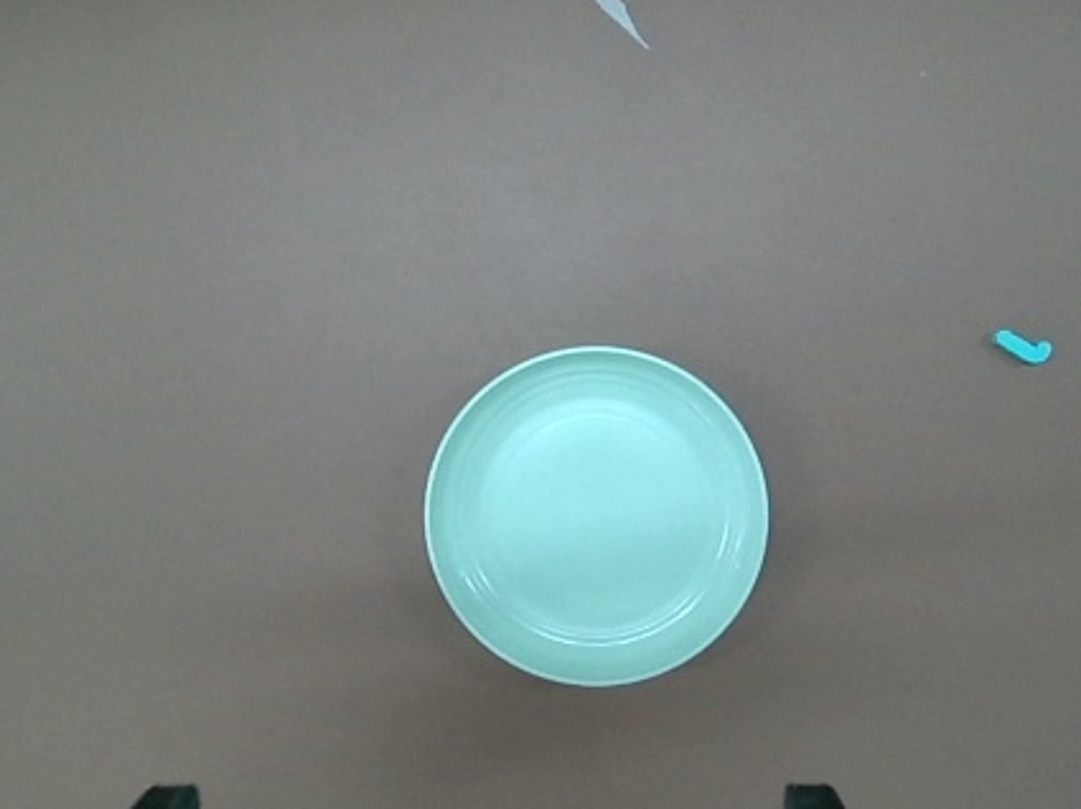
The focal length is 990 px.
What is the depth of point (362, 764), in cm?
60.9
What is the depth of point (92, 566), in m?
0.601
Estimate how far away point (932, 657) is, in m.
0.597
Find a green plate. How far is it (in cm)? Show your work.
Location: (596, 504)
Endpoints: (426, 516), (766, 516)
Size in pixels = 766 - 426 = 340 px
Actual size ~ 19.6 cm
Depth = focal length * actual size / size in pixels = 990 * 19.6 / 340 = 57.1 cm
